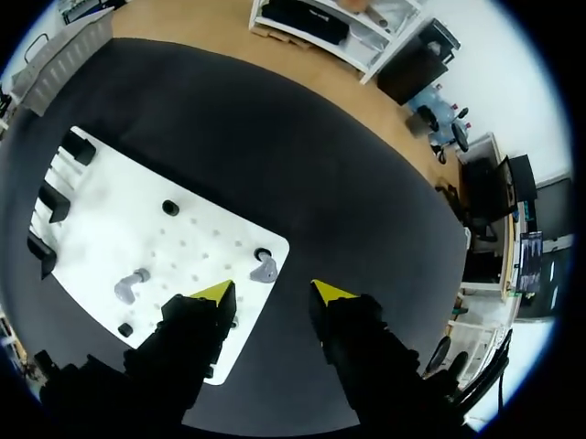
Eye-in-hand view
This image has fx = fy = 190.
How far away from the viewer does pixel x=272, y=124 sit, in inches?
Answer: 7.1
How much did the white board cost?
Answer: The photo can't tell.
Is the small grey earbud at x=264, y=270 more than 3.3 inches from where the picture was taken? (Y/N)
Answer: Y.
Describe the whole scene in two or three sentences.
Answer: A wide, fisheye-like view looks down past a black gripper with yellow-tipped fingers at a white board on a dark surface. The board has rows of dots, a few small black and grey pieces, and black fittings along one edge. Around the dark surface are a wooden-looking floor, white shelving and some office-like clutter.
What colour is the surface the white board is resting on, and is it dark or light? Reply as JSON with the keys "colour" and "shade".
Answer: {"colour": "black or dark grey", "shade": "dark"}
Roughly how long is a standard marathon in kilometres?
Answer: A standard marathon is about 42.2 kilometres long.
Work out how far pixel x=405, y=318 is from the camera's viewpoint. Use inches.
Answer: 7.4
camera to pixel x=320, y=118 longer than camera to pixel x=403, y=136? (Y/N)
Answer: N.
